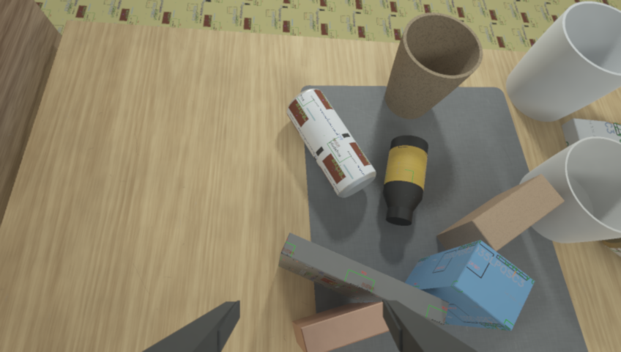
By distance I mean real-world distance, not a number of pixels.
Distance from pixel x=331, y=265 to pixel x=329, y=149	0.146m
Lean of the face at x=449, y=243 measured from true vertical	0°
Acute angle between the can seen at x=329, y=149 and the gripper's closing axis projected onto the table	60°
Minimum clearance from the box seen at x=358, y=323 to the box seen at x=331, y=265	0.004m
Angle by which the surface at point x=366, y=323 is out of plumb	90°
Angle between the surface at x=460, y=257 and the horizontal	90°
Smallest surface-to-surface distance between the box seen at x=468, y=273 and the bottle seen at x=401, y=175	0.039m
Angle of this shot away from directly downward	22°
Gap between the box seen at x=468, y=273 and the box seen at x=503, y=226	0.025m
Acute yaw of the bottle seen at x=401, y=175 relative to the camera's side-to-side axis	76°
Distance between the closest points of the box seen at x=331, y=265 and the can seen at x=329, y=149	0.079m
